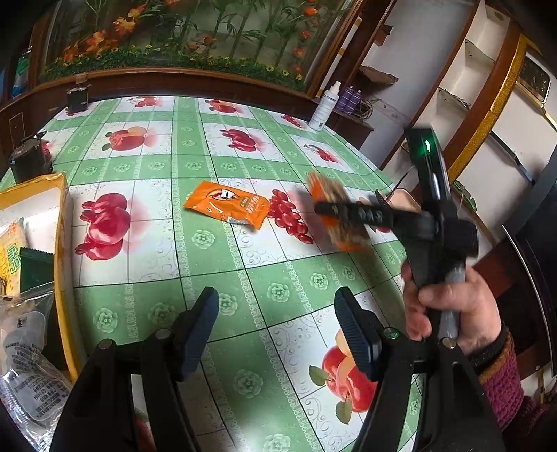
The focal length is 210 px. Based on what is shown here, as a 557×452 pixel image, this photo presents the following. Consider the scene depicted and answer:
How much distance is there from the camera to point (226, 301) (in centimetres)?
16.9

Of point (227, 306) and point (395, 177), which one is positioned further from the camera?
point (395, 177)

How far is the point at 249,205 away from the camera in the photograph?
232mm

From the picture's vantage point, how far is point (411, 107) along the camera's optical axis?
1.17 m

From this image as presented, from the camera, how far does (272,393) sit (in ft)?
0.42

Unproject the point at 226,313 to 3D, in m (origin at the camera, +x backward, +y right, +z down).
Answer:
(-0.162, -0.041, 0.065)

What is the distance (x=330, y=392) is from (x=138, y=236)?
224 mm

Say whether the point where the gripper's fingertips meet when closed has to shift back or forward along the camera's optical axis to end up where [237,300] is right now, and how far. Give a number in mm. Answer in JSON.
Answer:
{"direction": "forward", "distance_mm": 43}

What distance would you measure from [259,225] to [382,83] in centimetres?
167.9

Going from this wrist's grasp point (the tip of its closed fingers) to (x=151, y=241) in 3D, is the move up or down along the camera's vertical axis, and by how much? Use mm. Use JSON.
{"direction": "up", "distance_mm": 28}

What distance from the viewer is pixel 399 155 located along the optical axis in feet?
3.85

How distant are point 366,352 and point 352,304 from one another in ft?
0.10

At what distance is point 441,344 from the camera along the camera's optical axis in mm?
62

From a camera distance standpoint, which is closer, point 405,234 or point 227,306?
point 405,234

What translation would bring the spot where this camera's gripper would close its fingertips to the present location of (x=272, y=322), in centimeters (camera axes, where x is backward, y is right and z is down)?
(-4.1, -0.4, 4.1)

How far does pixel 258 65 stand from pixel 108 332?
1.42 meters

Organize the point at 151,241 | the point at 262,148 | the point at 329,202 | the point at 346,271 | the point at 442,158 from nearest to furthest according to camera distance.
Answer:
the point at 442,158 < the point at 151,241 < the point at 329,202 < the point at 346,271 < the point at 262,148

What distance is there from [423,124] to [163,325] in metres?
1.56

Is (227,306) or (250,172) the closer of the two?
(227,306)

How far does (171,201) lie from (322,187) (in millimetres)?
175

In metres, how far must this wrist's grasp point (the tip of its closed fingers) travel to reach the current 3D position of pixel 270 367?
0.07

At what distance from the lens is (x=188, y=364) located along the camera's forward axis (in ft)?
0.22

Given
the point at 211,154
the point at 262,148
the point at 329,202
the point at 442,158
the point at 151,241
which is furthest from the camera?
the point at 262,148

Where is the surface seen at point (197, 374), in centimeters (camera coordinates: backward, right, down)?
(-12.1, -5.7, 10.0)

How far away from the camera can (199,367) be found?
0.12 meters

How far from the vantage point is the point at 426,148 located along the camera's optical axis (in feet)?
0.45

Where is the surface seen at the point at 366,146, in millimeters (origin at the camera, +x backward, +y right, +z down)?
(-1603, 762, -748)
